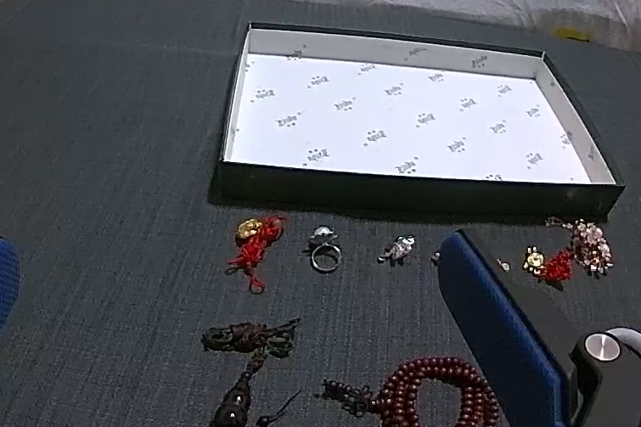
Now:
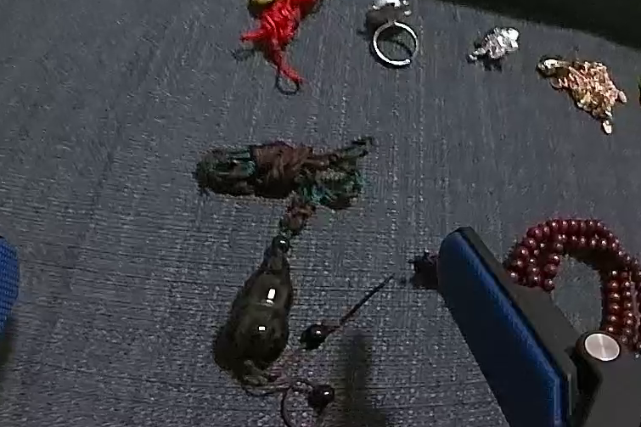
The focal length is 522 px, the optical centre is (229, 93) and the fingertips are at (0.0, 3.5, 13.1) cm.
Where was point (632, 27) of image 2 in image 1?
[528, 209]
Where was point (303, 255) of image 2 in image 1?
[260, 382]
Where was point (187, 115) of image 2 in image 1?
[197, 308]
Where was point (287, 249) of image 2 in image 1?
[250, 378]
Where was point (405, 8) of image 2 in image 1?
[334, 234]
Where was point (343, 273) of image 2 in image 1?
[282, 391]
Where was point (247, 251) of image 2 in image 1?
[228, 380]
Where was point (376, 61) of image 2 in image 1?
[313, 269]
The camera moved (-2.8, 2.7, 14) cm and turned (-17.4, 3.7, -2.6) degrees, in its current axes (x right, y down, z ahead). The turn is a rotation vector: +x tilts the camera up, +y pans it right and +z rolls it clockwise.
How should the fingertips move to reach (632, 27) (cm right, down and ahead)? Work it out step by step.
Same point in image 1: (528, 209)
Lens distortion: too large to triangulate
Depth by eye: about 22.9 cm
Right of the camera: about 22.9 cm
Down from the camera: about -3.7 cm
Offset = (right, down, depth) - fingertips = (22.9, -3.7, 22.9) - (0.0, 3.5, 13.1) = (22.9, -7.2, 9.8) cm
Between the fingers? no
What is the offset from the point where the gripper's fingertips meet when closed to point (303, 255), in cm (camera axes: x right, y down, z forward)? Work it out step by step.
Same point in image 1: (260, 382)
Lens distortion: large, but it has little effect on this depth
Corrected for the turn = (260, 382) rotated by (17.4, -3.7, 2.6) degrees = (216, 200)
Shift in x = 216 - 303 = -87 px
Pixels from centre = 216 - 229 = -13 px
Depth = (focal length * move right - pixels from centre * move ahead) / shift = (522 * (-2.8) - (-13) * 14) / (-87) = (-1461.6 - (-182)) / (-87) = -1279.6 / (-87) = 14.7 cm
Right of the camera: about 2.2 cm
Down from the camera: about 4.8 cm
Offset = (right, down, depth) - fingertips = (2.2, 4.8, 14.7) - (0.0, 3.5, 13.1) = (2.2, 1.3, 1.6) cm
Between the fingers? maybe
